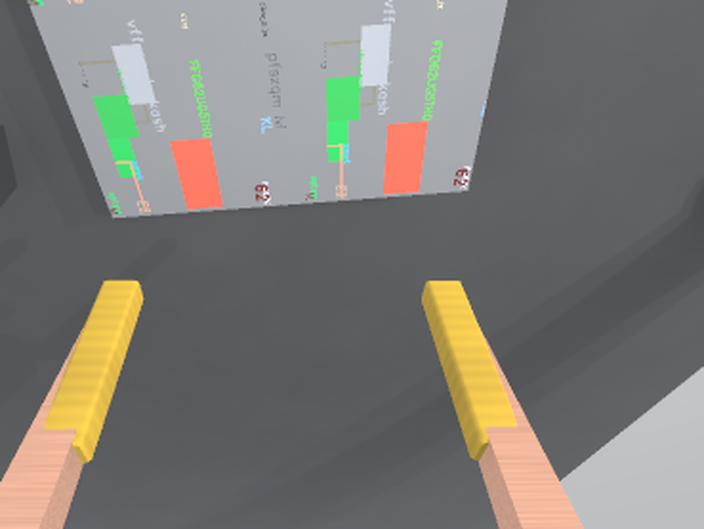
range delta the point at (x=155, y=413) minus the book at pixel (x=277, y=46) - 0.223 m.
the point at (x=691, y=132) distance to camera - 0.262 m.
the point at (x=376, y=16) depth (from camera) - 0.165 m.
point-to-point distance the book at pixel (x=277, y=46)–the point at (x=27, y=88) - 0.124 m.
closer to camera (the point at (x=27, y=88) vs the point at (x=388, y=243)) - The point at (x=27, y=88).
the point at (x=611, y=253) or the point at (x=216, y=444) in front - The point at (x=611, y=253).
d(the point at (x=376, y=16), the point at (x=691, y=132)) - 0.197 m.
